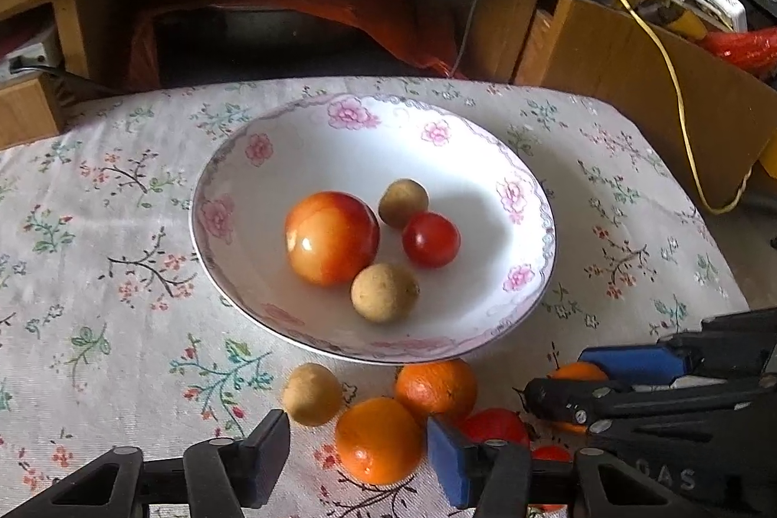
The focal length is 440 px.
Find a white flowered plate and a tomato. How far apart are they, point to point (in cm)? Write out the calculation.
White flowered plate: at (350, 144), depth ≈ 25.8 cm
Tomato: at (429, 237), depth ≈ 20.7 cm
Gap across the image ≈ 7.9 cm
Depth gap = 25.8 - 20.7 = 5.1 cm
Distance = sqrt(gap across the image^2 + depth gap^2) = sqrt(7.9^2 + 5.1^2) = 9.4 cm
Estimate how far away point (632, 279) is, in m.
0.238
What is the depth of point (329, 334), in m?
0.184
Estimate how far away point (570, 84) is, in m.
0.340
